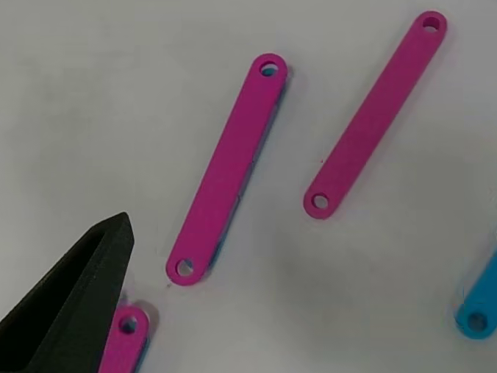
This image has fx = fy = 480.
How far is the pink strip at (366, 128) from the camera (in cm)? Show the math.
Actual size ~ 12.8 cm
Opposite edges: (312, 215), (439, 13)
Size in the image = sqrt((439 - 312)**2 + (215 - 13)**2) = 239 px
Distance from the camera = focal length * actual size / size in the image = 480 * 12.8 / 239 = 25.7 cm
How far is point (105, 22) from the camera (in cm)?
28.0
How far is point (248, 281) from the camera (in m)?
0.246
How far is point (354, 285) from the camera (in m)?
0.241
